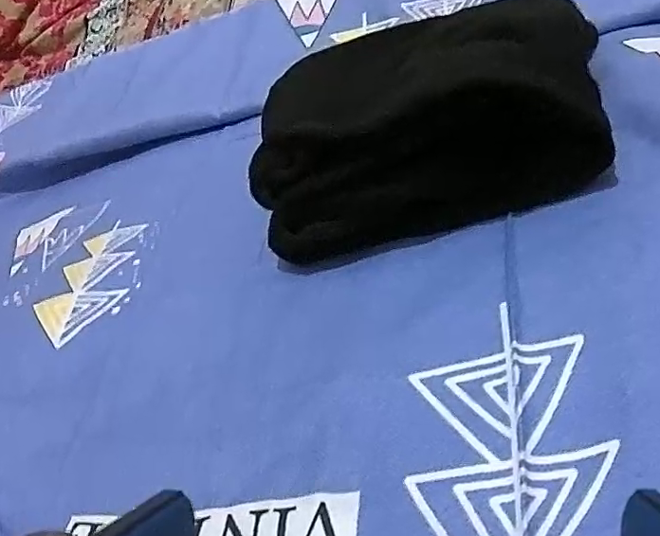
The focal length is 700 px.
**What's the z-distance of the spot at pixel 405,108 from the camera in inches? No need to be exact.**
15 inches

**Find any white stacked-triangle design and give the pixel.**
516,528

